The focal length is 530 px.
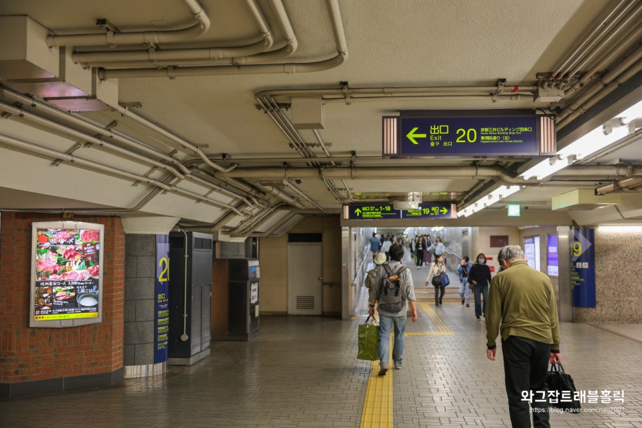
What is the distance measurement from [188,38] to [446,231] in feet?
91.2

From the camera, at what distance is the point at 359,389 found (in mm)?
6520

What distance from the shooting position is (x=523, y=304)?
4.19 m

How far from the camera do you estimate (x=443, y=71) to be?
3.87 metres

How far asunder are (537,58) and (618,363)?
6.19 meters

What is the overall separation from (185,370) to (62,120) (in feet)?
15.5

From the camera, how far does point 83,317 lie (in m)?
6.90

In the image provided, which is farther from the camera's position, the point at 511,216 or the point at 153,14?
the point at 511,216

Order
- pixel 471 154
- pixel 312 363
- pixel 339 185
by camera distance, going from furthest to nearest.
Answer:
1. pixel 339 185
2. pixel 312 363
3. pixel 471 154

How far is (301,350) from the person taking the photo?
938 centimetres

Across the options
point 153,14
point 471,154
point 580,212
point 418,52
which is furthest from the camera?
point 580,212

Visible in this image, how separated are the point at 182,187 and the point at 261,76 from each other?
3.64m

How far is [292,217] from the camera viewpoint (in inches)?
558

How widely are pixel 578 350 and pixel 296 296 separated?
8042 millimetres

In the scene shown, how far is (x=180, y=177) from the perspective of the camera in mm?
6512

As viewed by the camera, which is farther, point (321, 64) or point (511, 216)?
point (511, 216)

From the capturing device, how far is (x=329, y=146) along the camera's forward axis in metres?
6.34

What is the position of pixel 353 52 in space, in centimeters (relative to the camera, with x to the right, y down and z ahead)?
(21, -107, 352)

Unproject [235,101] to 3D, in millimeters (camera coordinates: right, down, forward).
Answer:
(-733, -968, 4547)

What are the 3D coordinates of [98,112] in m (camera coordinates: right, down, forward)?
(-1.90, -0.87, 4.52)

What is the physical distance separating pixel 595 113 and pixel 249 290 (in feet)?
25.7

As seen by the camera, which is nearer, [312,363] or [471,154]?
[471,154]

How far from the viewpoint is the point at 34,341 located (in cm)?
668
